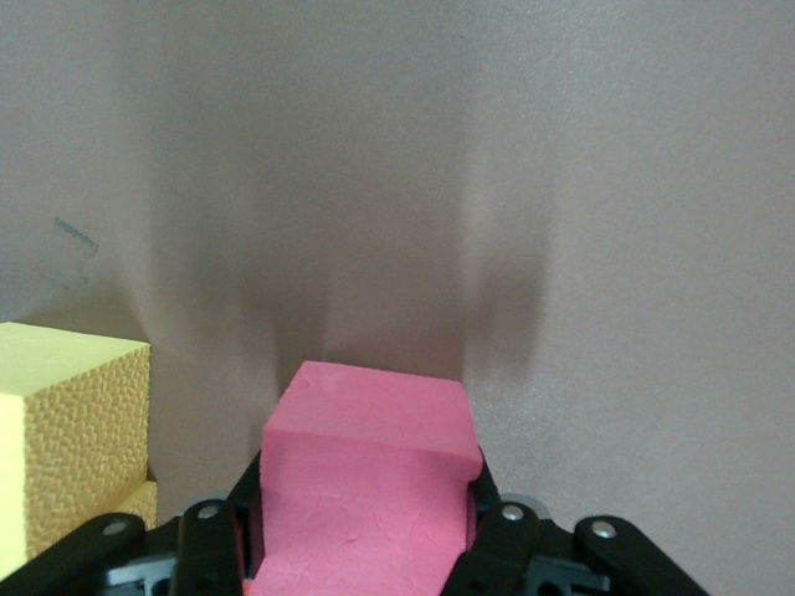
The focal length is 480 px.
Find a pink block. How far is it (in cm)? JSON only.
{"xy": [370, 453], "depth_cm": 12.4}
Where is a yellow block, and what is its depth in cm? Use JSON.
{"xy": [72, 388], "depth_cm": 15.3}
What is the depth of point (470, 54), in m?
0.16
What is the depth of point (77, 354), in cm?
17.1
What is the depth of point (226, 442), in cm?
19.5
